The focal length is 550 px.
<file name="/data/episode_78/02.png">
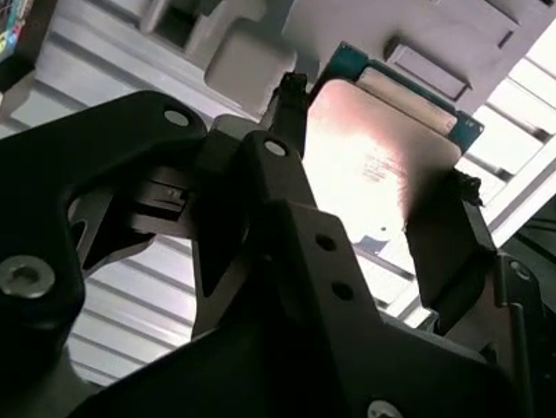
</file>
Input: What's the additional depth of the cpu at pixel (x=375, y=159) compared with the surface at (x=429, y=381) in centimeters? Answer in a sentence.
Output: It's 6.5 cm deeper.
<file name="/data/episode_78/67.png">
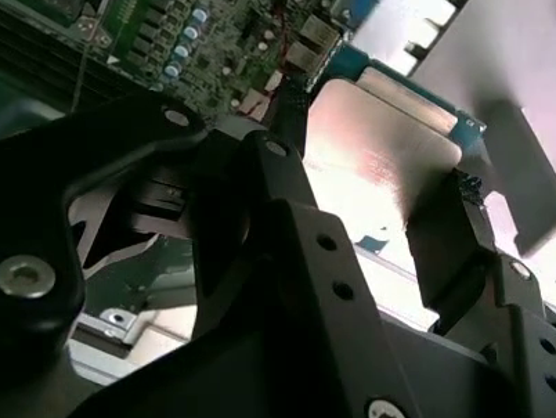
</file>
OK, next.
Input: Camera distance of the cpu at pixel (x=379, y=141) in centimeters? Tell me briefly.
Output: About 14.0 cm from the camera.
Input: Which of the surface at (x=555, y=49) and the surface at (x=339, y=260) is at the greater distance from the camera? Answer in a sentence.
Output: The surface at (x=555, y=49) is further away.
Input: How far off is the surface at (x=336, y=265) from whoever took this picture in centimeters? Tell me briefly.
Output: Approximately 8.2 cm.
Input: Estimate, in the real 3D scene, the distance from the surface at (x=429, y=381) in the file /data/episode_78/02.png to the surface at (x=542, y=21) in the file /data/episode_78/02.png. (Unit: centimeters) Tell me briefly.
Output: 31.2 cm
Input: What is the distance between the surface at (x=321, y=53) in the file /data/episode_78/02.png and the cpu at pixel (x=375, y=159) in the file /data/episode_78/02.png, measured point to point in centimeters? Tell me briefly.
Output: Straight line: 22.5 cm.
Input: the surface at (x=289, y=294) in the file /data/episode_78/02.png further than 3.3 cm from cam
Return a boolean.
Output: true
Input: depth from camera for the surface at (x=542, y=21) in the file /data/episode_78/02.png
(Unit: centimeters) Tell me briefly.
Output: Approximately 31.9 cm.
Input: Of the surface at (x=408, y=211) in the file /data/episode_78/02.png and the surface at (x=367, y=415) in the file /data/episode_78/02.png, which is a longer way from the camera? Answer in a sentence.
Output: The surface at (x=408, y=211) in the file /data/episode_78/02.png is the more distant one.
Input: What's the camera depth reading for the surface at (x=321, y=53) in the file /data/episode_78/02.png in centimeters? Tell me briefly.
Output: 35.1 cm or so.
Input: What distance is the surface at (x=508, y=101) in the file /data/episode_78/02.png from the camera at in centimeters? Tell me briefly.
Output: Looks like 36.1 cm.
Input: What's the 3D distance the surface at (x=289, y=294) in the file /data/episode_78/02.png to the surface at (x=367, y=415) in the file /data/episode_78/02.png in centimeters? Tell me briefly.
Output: Around 2.2 cm.
